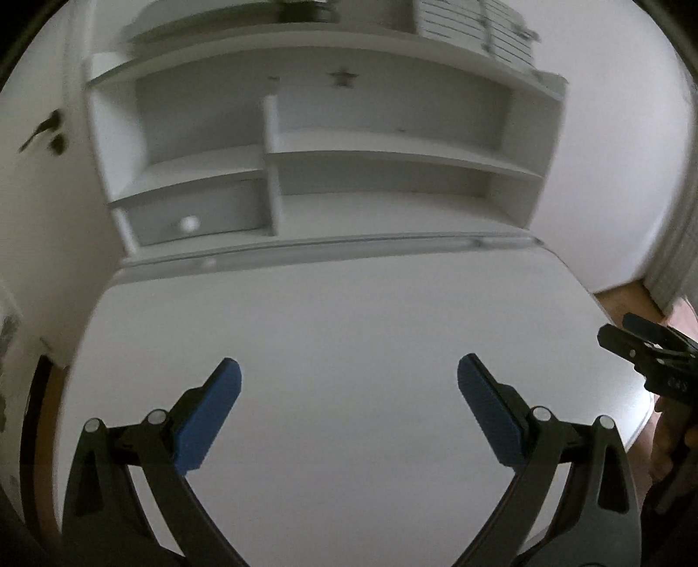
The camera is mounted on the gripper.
Prompt: What's the camera's distance to pixel [466, 271]?
Response: 34.6 centimetres

Prompt: Locate a white desk with one point. If something is missing from the image, reply "none".
Response: [340, 314]

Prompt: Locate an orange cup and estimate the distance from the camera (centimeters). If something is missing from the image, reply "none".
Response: none

Prompt: Say the depth of pixel [206, 413].
Response: 7.5 centimetres

